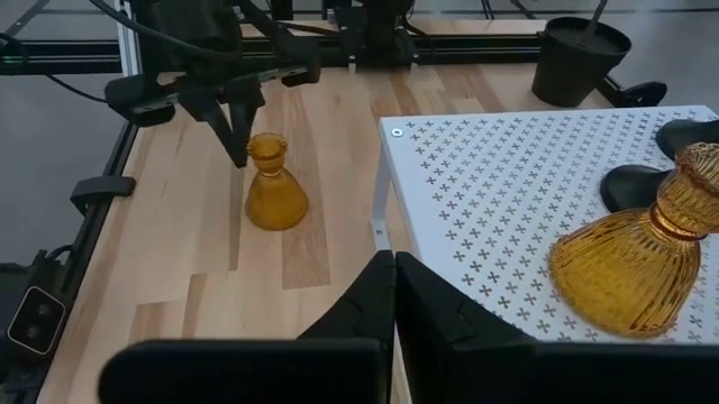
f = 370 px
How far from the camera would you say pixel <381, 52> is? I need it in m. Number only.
0.608

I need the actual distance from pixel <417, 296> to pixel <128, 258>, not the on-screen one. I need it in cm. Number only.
37.3

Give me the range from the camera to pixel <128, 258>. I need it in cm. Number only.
35.8

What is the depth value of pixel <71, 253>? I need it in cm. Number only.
35.6

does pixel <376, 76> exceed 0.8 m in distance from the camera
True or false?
False

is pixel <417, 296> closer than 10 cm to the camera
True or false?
True

